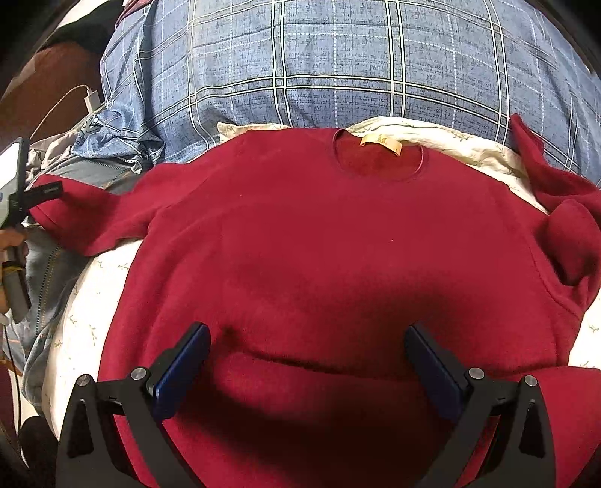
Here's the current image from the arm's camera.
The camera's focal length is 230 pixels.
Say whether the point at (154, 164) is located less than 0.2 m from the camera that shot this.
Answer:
No.
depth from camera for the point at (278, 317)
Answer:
Approximately 0.127 m.
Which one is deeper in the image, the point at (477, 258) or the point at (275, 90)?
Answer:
The point at (275, 90).
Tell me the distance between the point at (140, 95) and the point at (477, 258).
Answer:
Approximately 0.522 m.
